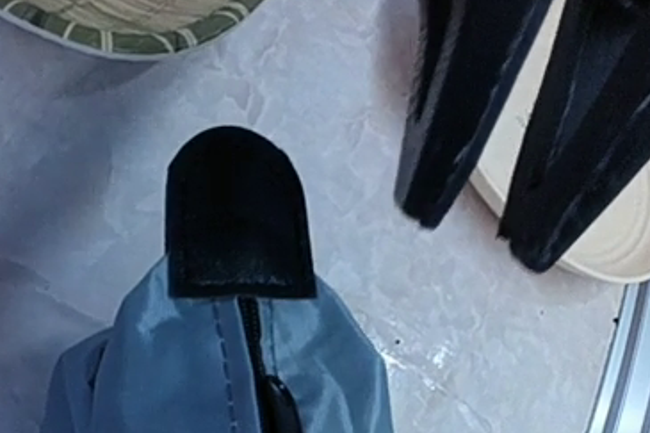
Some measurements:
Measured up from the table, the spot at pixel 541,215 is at 14.7 cm.
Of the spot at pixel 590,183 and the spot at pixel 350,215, the spot at pixel 590,183 is higher.
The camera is 21.1 cm above the table.
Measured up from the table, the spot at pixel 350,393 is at 10.9 cm.
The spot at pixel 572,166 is 15.5 cm above the table.
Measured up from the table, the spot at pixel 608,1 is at 16.0 cm.
